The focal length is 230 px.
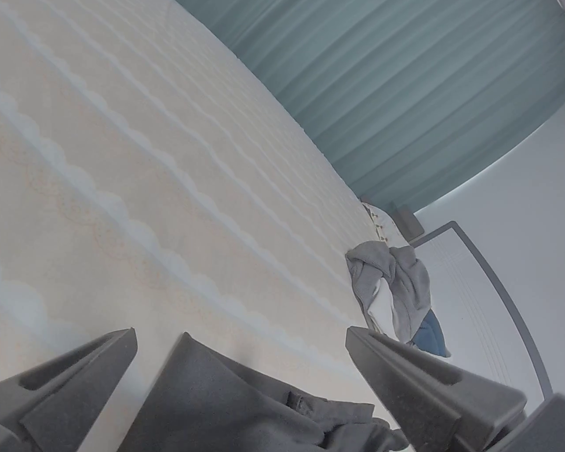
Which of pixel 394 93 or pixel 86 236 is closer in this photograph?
pixel 86 236

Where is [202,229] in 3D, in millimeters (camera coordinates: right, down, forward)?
(-65, 3, 181)

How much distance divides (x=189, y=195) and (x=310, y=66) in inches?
54.02

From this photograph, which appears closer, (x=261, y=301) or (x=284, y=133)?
(x=261, y=301)

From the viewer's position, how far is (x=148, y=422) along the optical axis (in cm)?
7.3

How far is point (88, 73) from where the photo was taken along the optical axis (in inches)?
5.61

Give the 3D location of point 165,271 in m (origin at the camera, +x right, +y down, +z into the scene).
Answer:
(-0.074, 0.030, 0.132)

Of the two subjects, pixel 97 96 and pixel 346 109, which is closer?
pixel 97 96

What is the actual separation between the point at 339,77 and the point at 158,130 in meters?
1.368

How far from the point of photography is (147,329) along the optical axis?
0.343 ft

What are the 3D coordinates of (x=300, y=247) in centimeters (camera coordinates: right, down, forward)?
(2.5, 3.0, 31.8)

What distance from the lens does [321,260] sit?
1.169ft

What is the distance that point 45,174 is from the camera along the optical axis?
0.087 meters

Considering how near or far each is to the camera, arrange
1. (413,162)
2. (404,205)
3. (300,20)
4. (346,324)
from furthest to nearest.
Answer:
1. (404,205)
2. (413,162)
3. (300,20)
4. (346,324)

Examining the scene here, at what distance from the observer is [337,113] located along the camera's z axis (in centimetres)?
133.2

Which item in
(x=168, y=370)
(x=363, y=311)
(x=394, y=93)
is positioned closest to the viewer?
(x=168, y=370)

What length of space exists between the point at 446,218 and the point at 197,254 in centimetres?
172.2

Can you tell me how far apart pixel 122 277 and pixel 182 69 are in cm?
37.4

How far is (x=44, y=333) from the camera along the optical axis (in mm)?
60

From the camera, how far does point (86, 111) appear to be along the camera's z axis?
0.128 metres

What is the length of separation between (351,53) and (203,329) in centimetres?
152.2

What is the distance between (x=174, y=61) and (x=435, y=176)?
5.765 ft

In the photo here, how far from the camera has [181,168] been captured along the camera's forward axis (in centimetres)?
19.5
